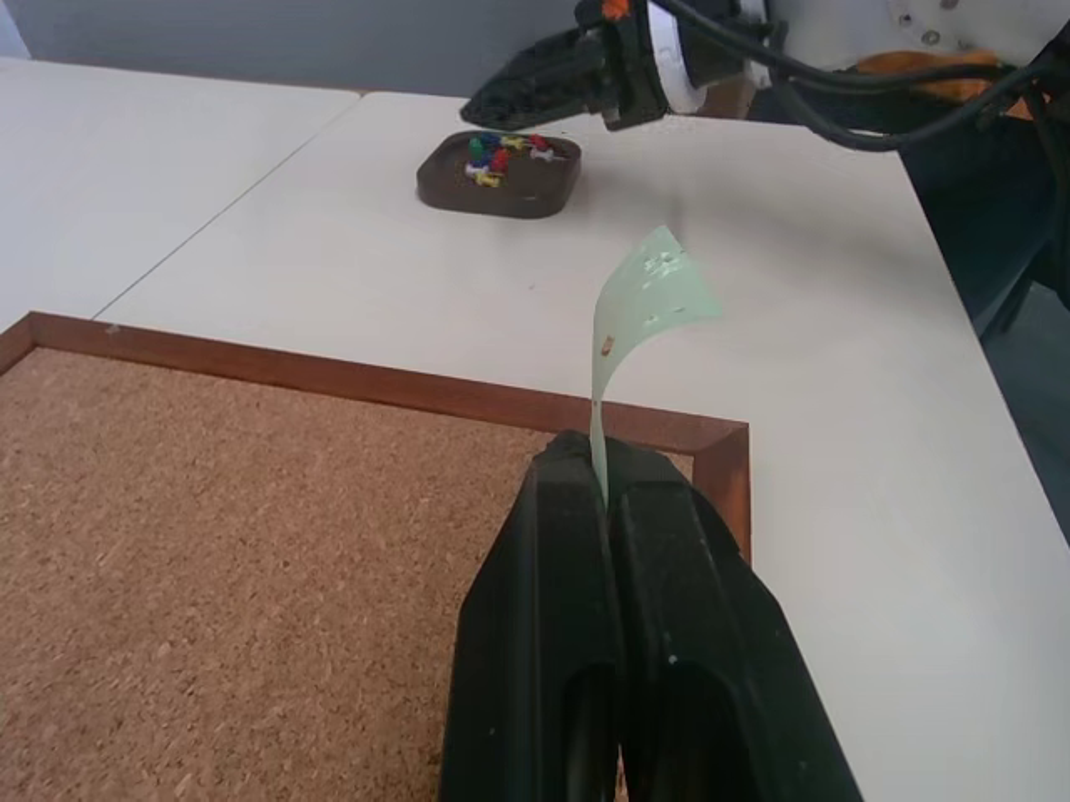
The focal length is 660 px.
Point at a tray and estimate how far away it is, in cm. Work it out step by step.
Location: (504, 187)
Opposite edges: (418, 169), (577, 180)
Apparent size = √((577 - 418)² + (180 - 169)²) = 159 px
Physical size ≈ 9.4 cm
Depth = focal length × physical size / apparent size = 660 × 9.4 / 159 = 39.0 cm
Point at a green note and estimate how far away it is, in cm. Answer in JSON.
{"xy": [652, 308], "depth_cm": 9.7}
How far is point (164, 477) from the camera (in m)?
0.210
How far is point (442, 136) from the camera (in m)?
0.462
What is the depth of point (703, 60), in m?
0.277
